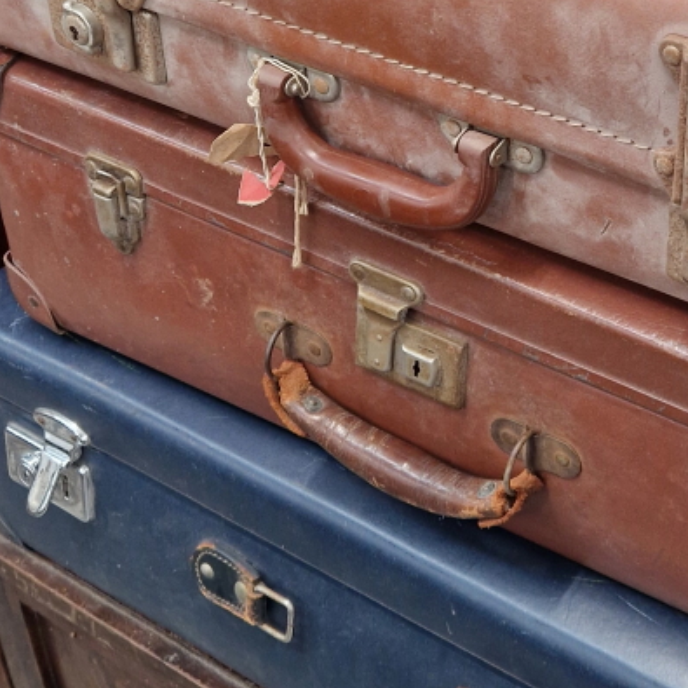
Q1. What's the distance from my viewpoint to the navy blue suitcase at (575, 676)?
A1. 95.9 cm

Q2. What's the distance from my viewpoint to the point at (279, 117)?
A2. 90.8 cm

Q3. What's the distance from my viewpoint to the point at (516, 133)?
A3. 85.0 cm

